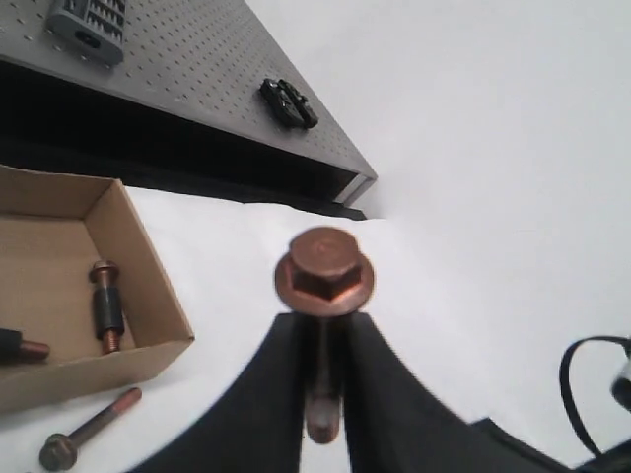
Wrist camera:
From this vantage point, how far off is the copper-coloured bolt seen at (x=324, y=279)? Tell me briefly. Roughly 3.6 in.
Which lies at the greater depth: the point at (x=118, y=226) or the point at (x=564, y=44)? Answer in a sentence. It's the point at (x=564, y=44).
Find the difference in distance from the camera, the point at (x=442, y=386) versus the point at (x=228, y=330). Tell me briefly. 8.2 in, approximately.
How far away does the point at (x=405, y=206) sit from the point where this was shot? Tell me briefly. Approximately 34.6 in.
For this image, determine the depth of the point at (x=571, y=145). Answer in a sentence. I'd estimate 28.6 in.
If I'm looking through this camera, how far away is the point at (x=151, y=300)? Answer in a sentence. I'd say 13.7 in.
